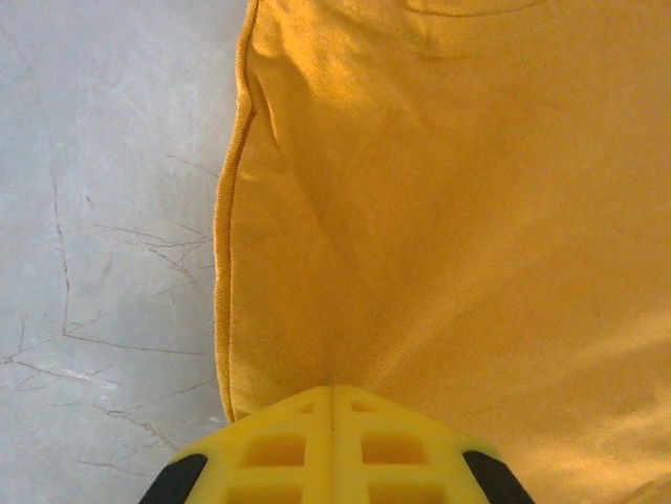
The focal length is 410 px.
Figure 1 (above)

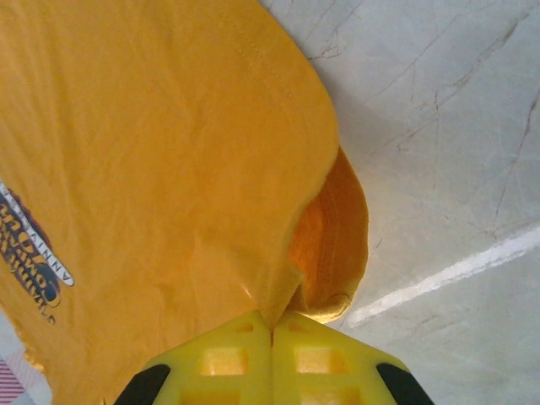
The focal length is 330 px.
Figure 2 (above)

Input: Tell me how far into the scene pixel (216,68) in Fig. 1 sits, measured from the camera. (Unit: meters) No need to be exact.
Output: 0.11m
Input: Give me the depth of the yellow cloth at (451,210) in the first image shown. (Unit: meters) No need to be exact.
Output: 0.12m
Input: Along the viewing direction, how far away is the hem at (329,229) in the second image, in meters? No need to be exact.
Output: 0.16m
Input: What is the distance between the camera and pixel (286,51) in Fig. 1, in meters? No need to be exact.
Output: 0.11m
